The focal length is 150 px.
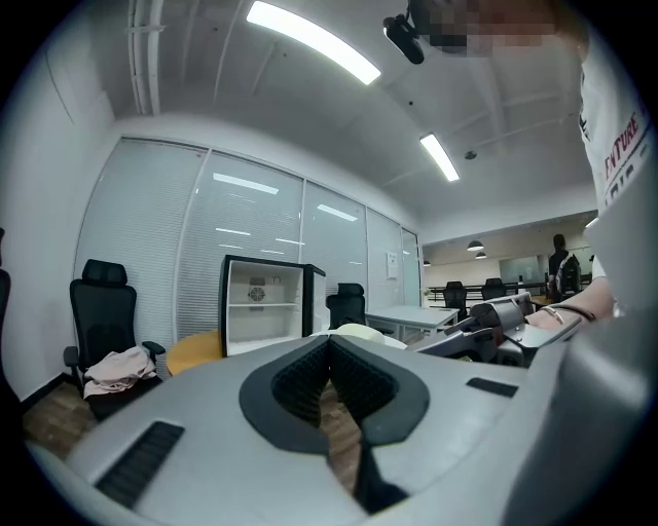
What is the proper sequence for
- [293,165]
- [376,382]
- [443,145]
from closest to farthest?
[376,382] < [293,165] < [443,145]

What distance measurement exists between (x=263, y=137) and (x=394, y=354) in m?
2.160

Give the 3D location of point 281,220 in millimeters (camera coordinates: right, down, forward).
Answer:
(-467, -399, 1452)

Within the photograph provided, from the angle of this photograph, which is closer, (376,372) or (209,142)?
(376,372)

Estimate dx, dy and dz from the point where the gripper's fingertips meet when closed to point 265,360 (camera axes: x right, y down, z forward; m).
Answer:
(-0.041, -0.001, -0.040)

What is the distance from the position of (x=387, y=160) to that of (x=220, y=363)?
3.262 metres

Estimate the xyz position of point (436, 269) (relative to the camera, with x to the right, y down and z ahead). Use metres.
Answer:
(3.250, 0.260, 4.148)

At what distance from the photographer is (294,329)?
0.799 meters

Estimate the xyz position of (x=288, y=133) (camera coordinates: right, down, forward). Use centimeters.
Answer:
(-52.4, -166.1, 163.6)

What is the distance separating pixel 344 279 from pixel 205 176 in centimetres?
179.3

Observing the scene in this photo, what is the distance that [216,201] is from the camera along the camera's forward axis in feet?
3.627

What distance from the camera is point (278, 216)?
144.0 centimetres

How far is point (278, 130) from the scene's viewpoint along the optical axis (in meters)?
1.548

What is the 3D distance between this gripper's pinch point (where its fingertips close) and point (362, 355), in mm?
35

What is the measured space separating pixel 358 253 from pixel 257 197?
1.372 m

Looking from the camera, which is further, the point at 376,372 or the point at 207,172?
the point at 207,172

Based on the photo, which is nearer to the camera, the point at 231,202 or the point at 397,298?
the point at 231,202

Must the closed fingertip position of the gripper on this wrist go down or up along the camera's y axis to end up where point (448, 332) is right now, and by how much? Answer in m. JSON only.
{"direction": "down", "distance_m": 0.025}

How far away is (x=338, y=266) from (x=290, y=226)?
2.336 ft

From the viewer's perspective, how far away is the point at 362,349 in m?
0.084

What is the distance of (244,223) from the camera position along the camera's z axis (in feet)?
4.050

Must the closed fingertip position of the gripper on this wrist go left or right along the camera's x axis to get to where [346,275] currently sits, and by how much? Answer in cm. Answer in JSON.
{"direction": "right", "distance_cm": 21.0}

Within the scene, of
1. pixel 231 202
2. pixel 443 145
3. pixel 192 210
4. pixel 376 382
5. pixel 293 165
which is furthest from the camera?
pixel 443 145

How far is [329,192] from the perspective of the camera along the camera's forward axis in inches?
74.58

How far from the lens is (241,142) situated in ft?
4.154

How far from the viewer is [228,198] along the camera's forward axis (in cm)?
117.2

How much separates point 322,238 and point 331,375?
165.6cm
